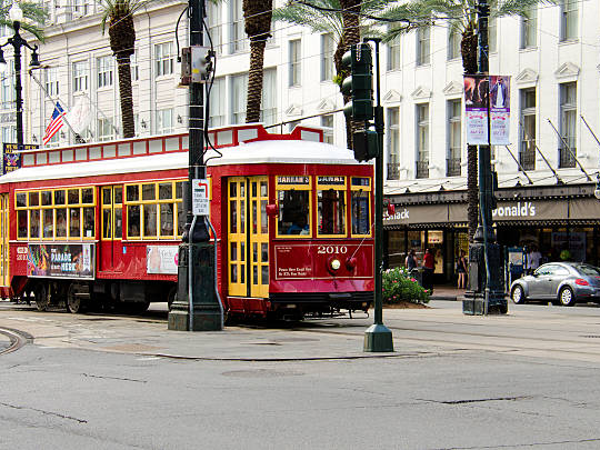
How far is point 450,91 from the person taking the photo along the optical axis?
145 feet

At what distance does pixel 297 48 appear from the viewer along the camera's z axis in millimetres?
50721

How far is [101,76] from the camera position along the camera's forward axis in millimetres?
57929

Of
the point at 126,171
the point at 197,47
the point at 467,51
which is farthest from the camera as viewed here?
the point at 467,51

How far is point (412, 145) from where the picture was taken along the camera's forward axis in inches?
1817

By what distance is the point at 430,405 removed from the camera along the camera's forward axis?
9.99 meters

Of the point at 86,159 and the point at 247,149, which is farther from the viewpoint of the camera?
the point at 86,159

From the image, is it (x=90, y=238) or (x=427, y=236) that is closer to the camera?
(x=90, y=238)

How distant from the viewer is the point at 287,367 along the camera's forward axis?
13.3m

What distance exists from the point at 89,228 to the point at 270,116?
30.1 m

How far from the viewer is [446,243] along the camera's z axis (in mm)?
47023

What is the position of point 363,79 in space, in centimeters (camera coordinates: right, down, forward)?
(86, -196, 1420)

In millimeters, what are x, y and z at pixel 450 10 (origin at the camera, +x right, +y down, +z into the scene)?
(5583, -7953, 39230)

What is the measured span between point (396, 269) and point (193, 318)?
40.0 ft

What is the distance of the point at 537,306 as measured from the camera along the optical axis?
33190mm

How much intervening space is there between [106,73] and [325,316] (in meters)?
39.6

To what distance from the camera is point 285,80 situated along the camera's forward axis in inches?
2014

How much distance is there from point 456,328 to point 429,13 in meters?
22.9

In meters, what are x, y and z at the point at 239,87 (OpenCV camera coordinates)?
(-3.05, -6.94, 53.18)

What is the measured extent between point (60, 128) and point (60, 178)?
43.6ft

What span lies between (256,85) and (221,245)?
18.7m

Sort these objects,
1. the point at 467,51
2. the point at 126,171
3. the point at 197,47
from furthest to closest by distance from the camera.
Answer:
the point at 467,51 → the point at 126,171 → the point at 197,47

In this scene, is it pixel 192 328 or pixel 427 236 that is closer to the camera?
pixel 192 328
